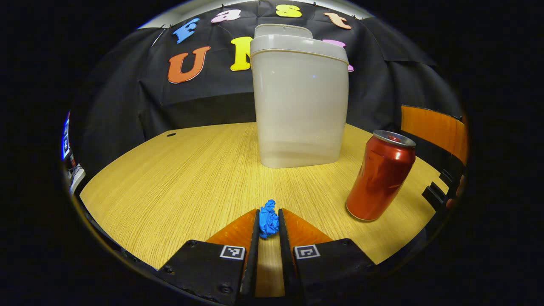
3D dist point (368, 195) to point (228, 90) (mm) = 720
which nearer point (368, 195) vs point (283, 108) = point (368, 195)
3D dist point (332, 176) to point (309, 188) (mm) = 61
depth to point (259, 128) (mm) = 240
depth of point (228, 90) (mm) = 598
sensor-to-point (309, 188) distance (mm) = 206
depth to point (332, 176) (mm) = 231
